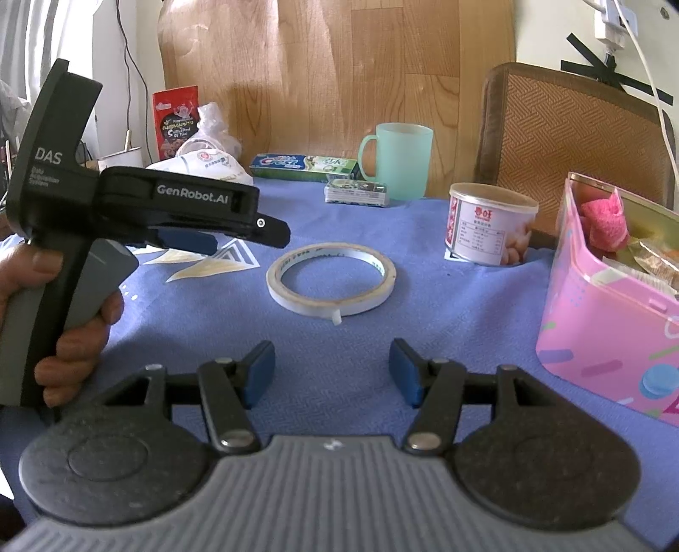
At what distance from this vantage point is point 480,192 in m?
0.254

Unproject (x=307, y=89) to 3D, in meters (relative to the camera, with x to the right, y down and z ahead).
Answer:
(-0.042, -0.331, 0.506)

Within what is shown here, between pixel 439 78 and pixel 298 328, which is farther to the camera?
pixel 439 78

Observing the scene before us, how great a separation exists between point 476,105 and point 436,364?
463 millimetres

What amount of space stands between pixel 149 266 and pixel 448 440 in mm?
274

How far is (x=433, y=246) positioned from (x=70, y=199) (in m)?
0.277

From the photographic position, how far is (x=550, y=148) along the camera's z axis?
0.350m

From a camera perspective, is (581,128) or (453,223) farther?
(581,128)

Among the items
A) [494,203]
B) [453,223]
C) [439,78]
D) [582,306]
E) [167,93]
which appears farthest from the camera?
[167,93]

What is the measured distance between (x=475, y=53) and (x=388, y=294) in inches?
16.57

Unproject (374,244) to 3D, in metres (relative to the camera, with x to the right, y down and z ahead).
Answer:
(0.039, -0.025, 0.282)

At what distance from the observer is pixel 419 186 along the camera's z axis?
42.3 cm

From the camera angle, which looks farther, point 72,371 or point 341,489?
point 72,371

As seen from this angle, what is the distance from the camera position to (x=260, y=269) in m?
0.245

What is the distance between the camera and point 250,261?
0.840 feet

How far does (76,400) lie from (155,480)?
14.6 cm

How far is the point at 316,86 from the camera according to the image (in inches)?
19.58

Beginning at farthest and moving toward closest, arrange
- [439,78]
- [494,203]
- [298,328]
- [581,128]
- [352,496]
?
1. [439,78]
2. [581,128]
3. [494,203]
4. [298,328]
5. [352,496]

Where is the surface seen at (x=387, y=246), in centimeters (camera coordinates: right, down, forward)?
(5.0, -2.3, 27.9)

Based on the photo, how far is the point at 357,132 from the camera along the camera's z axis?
0.511 meters

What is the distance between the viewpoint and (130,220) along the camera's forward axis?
13.9 centimetres

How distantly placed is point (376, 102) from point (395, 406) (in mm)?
484

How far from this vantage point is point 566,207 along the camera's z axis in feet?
0.682
